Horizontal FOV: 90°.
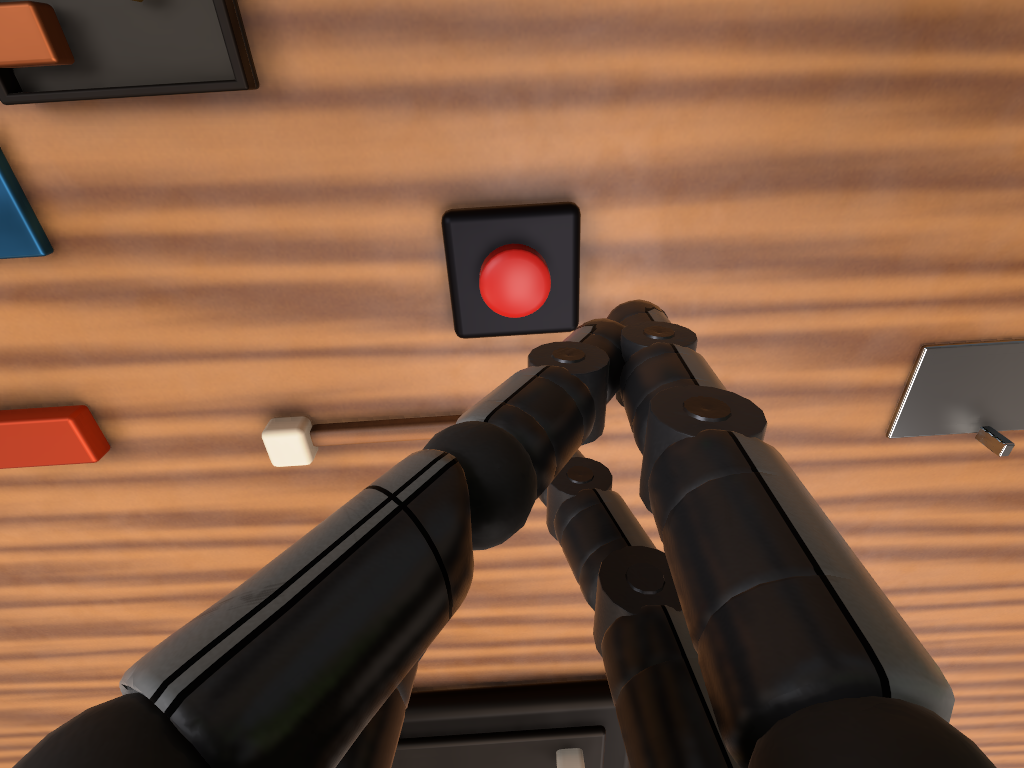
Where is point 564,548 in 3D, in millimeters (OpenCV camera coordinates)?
(12, 37, 117)

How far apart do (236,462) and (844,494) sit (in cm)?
61.2

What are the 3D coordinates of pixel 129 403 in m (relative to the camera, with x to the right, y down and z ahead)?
(-0.334, 0.017, 0.449)

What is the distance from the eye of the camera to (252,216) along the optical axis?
37.2 cm

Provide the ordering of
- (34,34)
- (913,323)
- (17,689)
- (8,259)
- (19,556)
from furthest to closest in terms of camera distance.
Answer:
(17,689), (19,556), (913,323), (8,259), (34,34)

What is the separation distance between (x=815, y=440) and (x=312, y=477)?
0.489 m

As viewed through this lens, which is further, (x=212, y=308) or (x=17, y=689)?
(x=17, y=689)

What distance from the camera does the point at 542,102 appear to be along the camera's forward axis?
1.119 ft

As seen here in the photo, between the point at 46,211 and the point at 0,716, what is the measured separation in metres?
0.753

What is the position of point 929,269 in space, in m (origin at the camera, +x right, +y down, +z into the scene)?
(0.334, -0.092, 0.412)

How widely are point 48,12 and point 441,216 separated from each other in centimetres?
24.6

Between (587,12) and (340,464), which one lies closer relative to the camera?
(587,12)

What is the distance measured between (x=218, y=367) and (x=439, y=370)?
18.5 centimetres

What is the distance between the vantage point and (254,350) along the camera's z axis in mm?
427

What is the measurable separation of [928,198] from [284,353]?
514 mm

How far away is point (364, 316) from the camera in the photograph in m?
0.415

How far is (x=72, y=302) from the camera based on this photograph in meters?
0.400

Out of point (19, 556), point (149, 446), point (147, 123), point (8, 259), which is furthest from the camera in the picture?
point (19, 556)

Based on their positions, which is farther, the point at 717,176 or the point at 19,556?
the point at 19,556

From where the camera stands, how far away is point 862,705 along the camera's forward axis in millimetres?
40

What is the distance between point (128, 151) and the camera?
1.138ft

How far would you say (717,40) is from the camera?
0.327 meters

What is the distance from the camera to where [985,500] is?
21.69 inches
